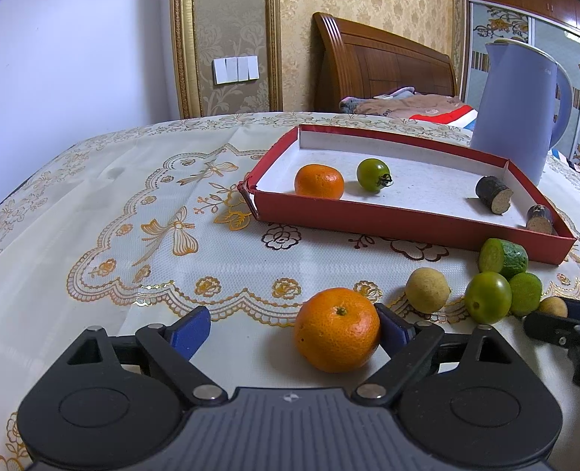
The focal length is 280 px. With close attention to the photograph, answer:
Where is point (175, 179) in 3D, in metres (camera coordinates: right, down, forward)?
(-0.140, -0.069, 0.317)

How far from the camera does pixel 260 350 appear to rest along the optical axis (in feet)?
0.467

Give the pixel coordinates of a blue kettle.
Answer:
[517,110]

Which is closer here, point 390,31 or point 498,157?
point 498,157

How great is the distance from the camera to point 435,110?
1.179m

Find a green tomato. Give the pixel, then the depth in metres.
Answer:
[373,175], 0.262 metres

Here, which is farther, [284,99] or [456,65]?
[456,65]

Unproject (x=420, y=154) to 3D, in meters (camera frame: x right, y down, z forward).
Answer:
(0.177, -0.111, 0.341)

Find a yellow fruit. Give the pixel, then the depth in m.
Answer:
[428,290], 0.149 m

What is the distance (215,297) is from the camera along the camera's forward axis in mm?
173

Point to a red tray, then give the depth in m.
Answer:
[386,228], 0.209 m

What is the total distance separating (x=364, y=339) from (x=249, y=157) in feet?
0.986

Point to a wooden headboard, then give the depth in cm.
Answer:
(382, 69), 123.8 cm

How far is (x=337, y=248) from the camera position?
21.1 centimetres

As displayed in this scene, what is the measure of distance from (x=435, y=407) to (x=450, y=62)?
2.885m

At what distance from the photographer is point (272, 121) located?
20.61 inches

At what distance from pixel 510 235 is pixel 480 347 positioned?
163 mm

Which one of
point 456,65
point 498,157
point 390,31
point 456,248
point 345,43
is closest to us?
point 456,248

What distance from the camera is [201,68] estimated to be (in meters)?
0.741

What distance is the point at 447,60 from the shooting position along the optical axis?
1819mm

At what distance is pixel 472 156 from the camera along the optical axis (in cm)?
32.0

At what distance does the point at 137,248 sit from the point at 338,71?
1124 millimetres
